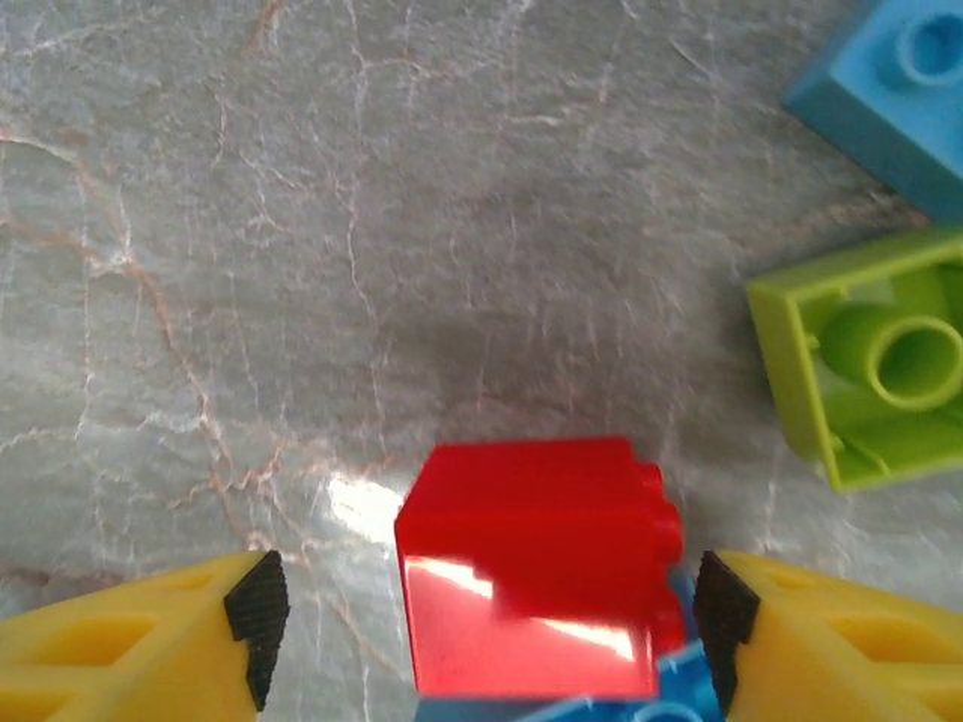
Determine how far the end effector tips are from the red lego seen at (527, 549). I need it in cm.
1.0cm

